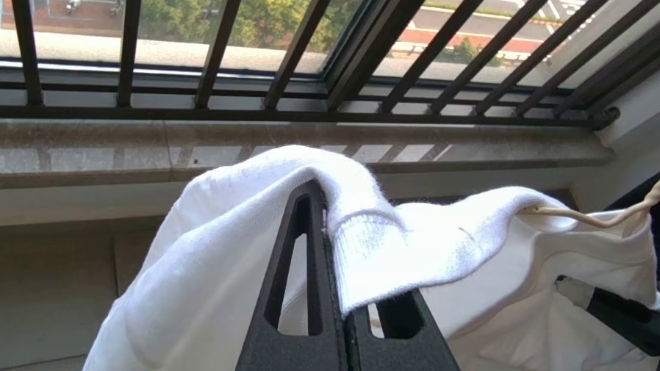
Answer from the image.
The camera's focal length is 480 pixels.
Pixel (568, 197) or pixel (44, 103), which one's closer?
Answer: Going with pixel (44, 103).
Pixel (419, 147) or pixel (3, 148), which one's closer?
Answer: Going with pixel (3, 148).
Pixel (97, 76) or pixel (384, 131), which one's closer?
Answer: Going with pixel (97, 76).
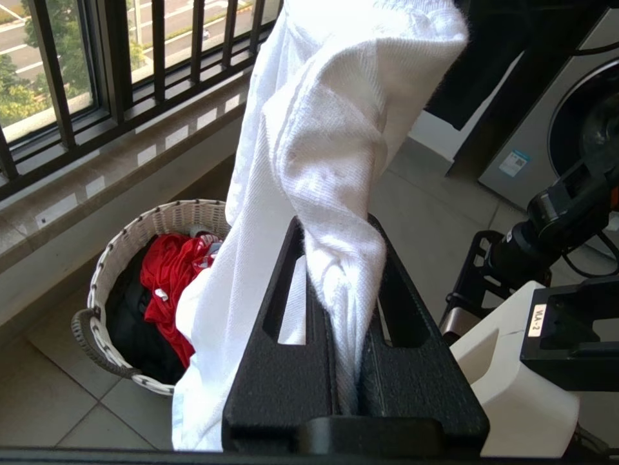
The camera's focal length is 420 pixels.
Pixel (95, 185) or pixel (472, 135), which one's closer?
Answer: Going with pixel (95, 185).
Pixel (182, 347) or pixel (24, 416), which one's closer?
Answer: Going with pixel (182, 347).
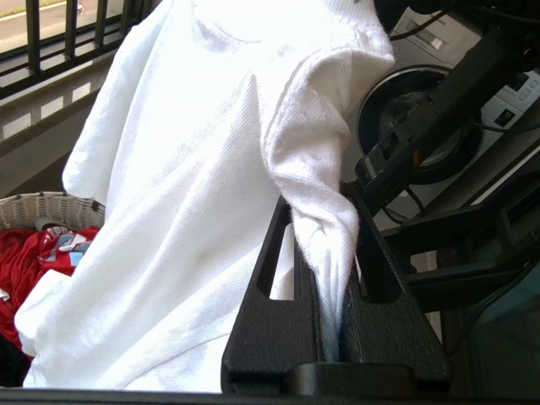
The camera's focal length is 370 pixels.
Pixel (77, 76) or pixel (91, 208), which one's closer?
Answer: Going with pixel (91, 208).
Pixel (26, 94) or pixel (16, 274), which one's closer?
Answer: Going with pixel (16, 274).
